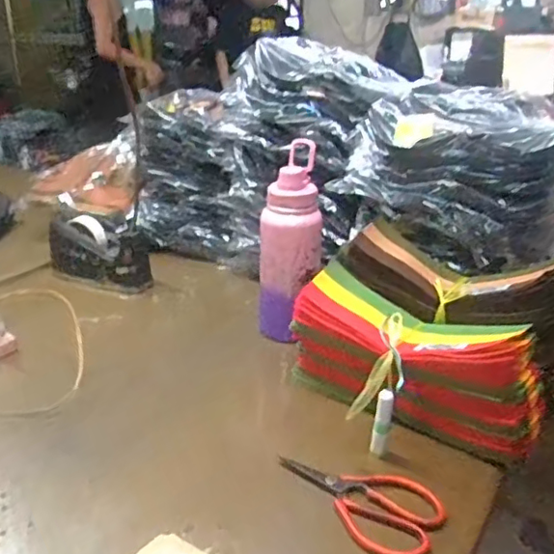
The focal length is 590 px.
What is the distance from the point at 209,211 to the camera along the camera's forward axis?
114.7 centimetres

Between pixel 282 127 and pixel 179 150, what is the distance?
26.4 cm

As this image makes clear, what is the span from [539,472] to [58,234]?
1.292 m

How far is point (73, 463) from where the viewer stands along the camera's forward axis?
0.653 m

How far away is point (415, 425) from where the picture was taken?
707mm

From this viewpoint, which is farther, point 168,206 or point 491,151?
point 168,206

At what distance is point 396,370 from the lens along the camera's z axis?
2.268 feet

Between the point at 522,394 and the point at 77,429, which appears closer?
the point at 522,394

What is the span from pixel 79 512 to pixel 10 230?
889 mm

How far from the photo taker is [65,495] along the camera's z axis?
60.3cm

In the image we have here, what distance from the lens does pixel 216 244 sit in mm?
1167

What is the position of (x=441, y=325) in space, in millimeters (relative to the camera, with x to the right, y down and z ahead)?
(203, 60, 728)

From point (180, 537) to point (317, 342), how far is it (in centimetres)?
29.5

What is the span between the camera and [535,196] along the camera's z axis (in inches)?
30.87

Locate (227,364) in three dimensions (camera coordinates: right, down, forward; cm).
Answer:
(-8.5, 14.8, 99.3)

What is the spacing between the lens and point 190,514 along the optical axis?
0.592 m

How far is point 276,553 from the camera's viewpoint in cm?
55.9

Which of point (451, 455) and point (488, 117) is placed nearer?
point (451, 455)

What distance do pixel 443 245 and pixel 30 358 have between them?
2.024 feet

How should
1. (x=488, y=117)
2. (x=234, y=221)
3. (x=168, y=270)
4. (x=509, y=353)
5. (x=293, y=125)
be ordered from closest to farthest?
1. (x=509, y=353)
2. (x=488, y=117)
3. (x=293, y=125)
4. (x=234, y=221)
5. (x=168, y=270)

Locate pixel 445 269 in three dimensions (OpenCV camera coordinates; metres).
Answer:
(0.234, -0.010, 0.821)

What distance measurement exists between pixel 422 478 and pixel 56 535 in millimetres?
391

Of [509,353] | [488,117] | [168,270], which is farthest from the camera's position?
[168,270]
